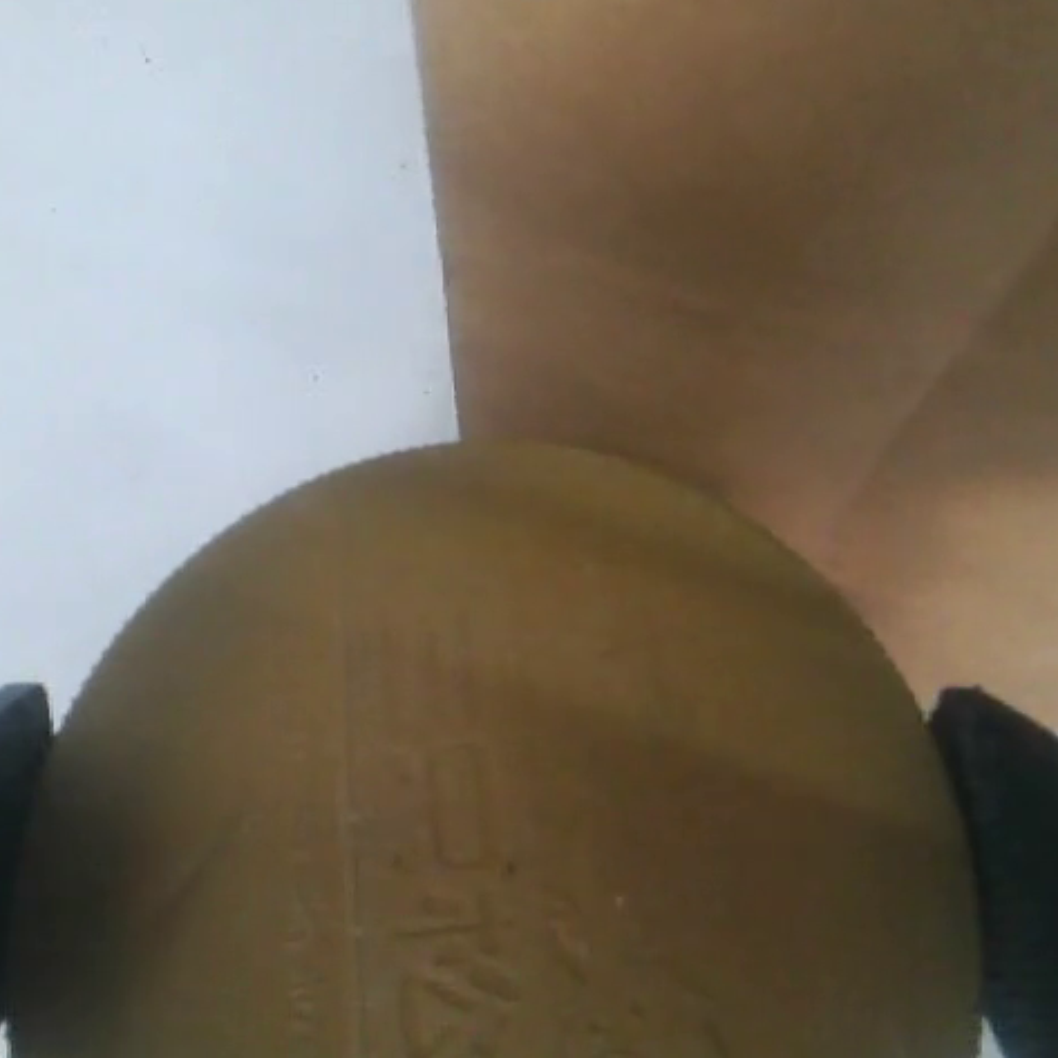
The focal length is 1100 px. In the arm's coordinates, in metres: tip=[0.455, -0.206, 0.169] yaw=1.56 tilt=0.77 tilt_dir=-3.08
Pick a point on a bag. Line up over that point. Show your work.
Bag: pixel (779, 278)
Spot straight below the gripper: (498, 765)
Offset right in the image ≈ 0.033 m
Offset up in the image ≈ 0.053 m
Image right, in the arm's axes = (cos(yaw), sin(yaw)) = (cos(1.56), sin(1.56)) = (0.011, 1.000)
Image up, in the arm's axes = (-sin(yaw), cos(yaw)) = (-1.000, 0.011)
Move = offset right * image right + offset up * image up = 0.033 * (0.011, 1.000) + 0.053 * (-1.000, 0.011) = (-0.053, 0.034) m
Target = tip + move = (0.455, -0.206) + (-0.053, 0.034) = (0.402, -0.172) m
Distance to move = sqrt((-0.053)^2 + 0.034^2) = 0.063 m
Lined up before moving (within 0.02 m)? 0.063 >= 0.02, so no
